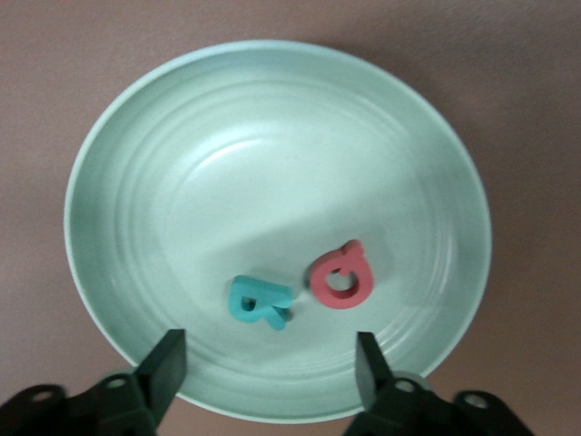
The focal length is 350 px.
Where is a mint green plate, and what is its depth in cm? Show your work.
Pixel: (255, 154)
Opposite edges: (104, 112), (452, 348)
Size in the image = sqrt((452 - 104)^2 + (348 - 112)^2) = 420 px
Real size ≈ 19.4 cm
Distance from the camera = focal length * real size / size in the image = 350 * 19.4 / 420 = 16.2 cm
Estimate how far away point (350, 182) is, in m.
0.174
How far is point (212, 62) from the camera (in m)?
0.138
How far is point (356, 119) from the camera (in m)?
0.160
